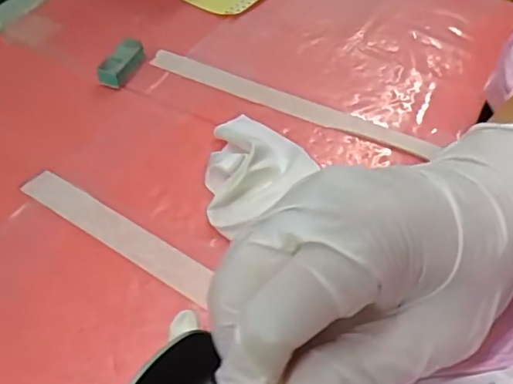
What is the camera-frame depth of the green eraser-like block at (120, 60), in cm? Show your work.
Edges: (139, 40), (102, 85)
Real size across the line of sight ≈ 4.0 cm
Size in pixels = √((139 − 102)² + (85 − 40)²) = 58 px
Focal length ≈ 530 px
Distance from the camera = focal length × real size ÷ size in pixels = 530 × 4.0 ÷ 58 = 36.6 cm
